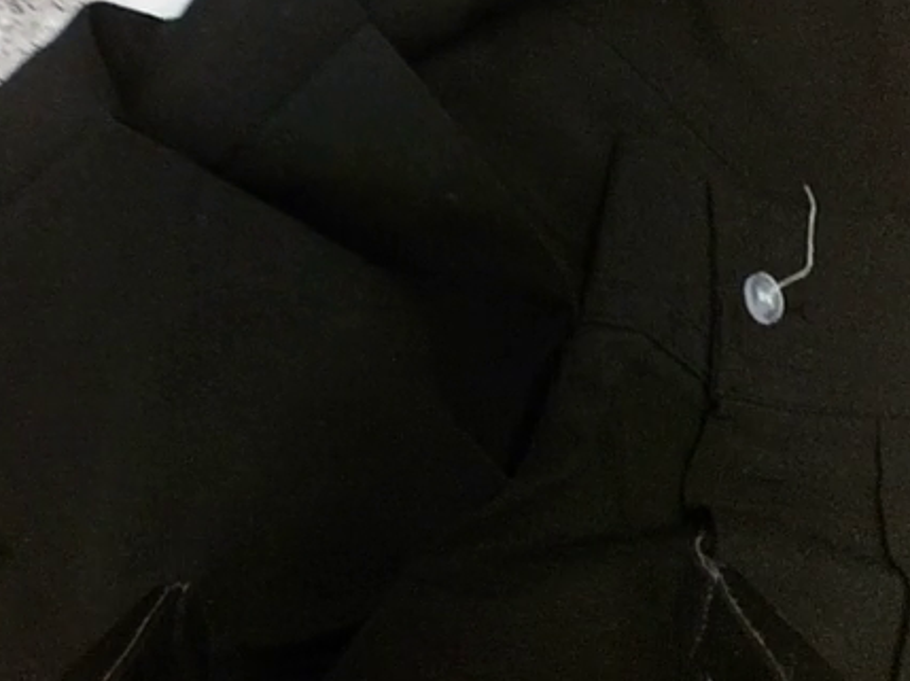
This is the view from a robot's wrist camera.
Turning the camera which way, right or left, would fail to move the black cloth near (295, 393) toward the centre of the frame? Right.
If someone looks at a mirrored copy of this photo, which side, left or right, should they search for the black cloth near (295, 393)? Right.
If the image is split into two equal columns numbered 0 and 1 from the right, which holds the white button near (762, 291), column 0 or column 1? Column 0.
